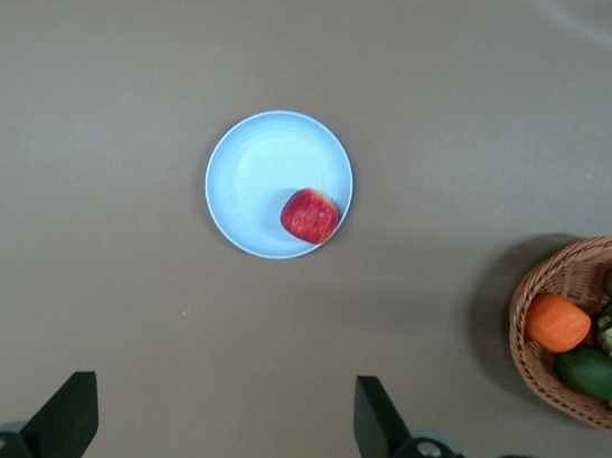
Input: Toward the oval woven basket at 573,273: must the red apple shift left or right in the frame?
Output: right
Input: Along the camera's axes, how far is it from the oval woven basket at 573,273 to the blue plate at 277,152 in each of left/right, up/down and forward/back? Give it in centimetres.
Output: 40.8 centimetres to the left, then 16.7 centimetres up, then 0.6 centimetres forward
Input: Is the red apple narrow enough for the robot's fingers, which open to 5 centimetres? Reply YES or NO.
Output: NO
